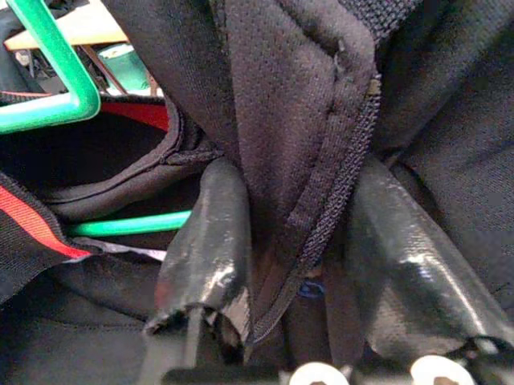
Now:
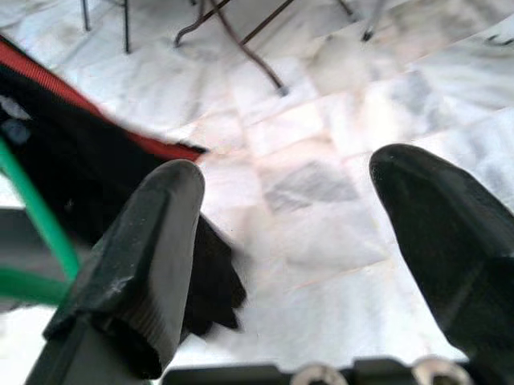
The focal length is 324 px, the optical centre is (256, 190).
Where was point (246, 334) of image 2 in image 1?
out of view
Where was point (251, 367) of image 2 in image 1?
on the gripper
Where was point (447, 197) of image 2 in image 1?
on the gripper
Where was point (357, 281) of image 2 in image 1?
out of view
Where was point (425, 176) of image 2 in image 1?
on the gripper
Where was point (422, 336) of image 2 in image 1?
out of view
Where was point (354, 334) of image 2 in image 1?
out of view
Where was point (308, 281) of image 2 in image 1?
out of view
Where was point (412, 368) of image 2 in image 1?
on the gripper
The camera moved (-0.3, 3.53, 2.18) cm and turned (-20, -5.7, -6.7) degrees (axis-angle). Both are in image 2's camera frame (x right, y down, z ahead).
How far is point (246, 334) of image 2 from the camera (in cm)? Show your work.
In image 1: out of view, so can't triangulate
Depth by eye ≈ 74.5 cm
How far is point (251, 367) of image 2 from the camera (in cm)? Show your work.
In image 1: it moves with the camera, so can't triangulate
Depth by eye ≈ 5.8 cm
